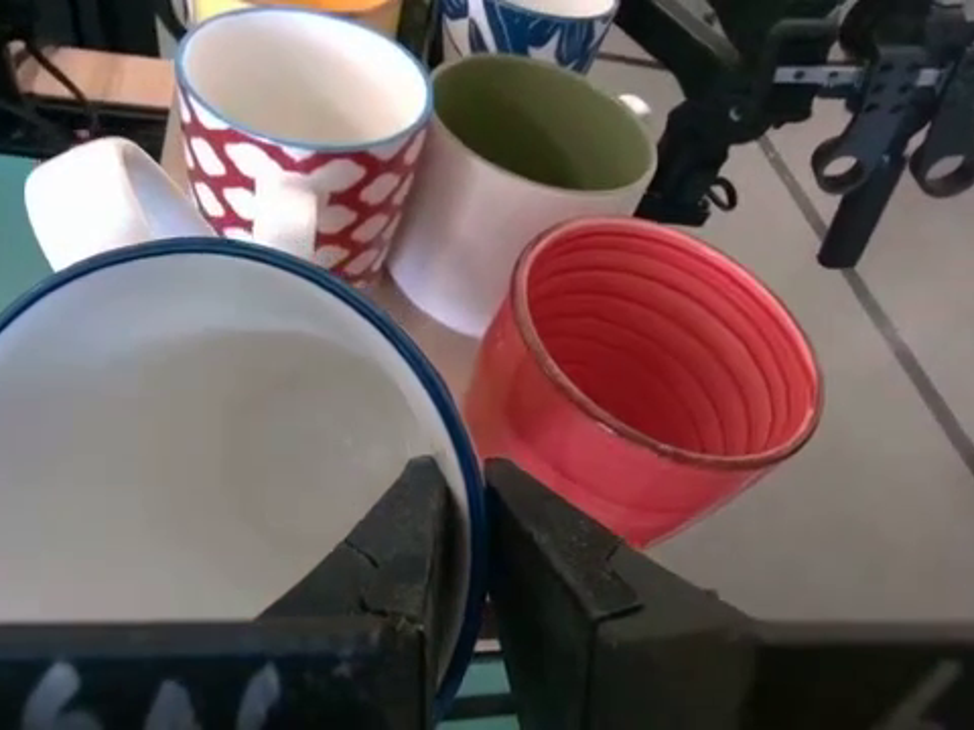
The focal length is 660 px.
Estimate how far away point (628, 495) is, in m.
0.166
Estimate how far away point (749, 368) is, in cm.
19.8
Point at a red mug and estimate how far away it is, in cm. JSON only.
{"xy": [664, 376], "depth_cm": 22.6}
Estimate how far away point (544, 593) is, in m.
0.069
